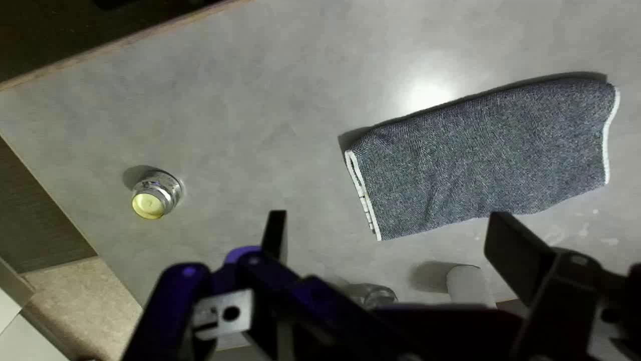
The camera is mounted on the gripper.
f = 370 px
How far is the spot at [434, 179] from me, looking through this camera? Tell me briefly. -> Roughly 26 inches from the viewpoint.
which one is more distant the spot at [468, 309] or the spot at [268, 110]
Answer in a sentence. -> It would be the spot at [268, 110].
Quick one: the cloth located at [486, 156] or the spot at [460, 257], which is farther out from the camera? Answer in a sentence. -> That would be the spot at [460, 257].
Answer this for the image: the spot at [447, 32] closer to the camera than the spot at [101, 254]? -> yes
does the table located at [280, 101] exceed 52 inches in distance from the camera -> no
